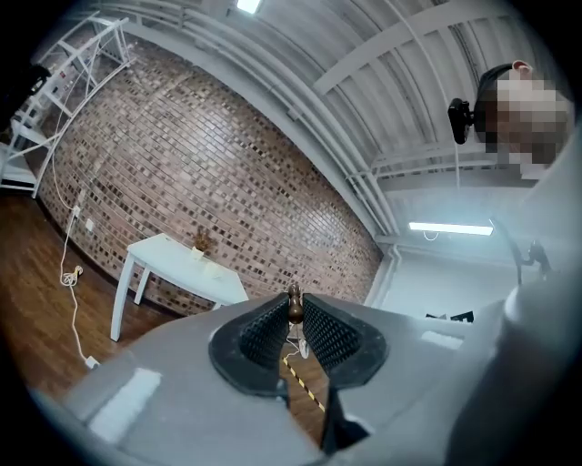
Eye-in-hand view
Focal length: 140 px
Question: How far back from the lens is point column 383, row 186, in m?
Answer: 2.03 m.

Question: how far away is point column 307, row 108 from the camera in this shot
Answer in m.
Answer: 1.17 m.

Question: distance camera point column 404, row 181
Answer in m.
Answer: 1.75 m.

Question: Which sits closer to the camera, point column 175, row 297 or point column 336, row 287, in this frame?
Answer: Point column 175, row 297.

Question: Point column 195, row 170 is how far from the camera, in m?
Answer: 1.05 m.

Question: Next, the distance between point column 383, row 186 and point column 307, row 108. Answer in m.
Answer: 1.71 m.

